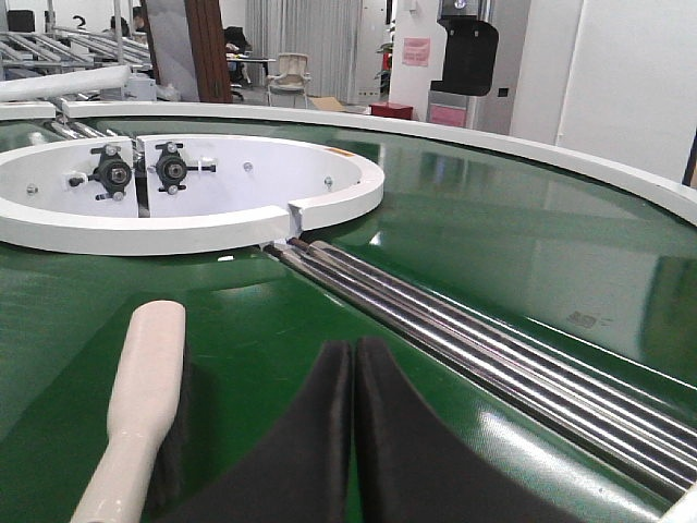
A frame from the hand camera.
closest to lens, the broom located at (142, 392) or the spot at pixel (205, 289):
broom located at (142, 392)
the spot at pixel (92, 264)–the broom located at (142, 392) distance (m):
0.339
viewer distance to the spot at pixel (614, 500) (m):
0.326
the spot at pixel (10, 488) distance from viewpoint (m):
0.308
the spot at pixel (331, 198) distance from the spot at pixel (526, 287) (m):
0.289
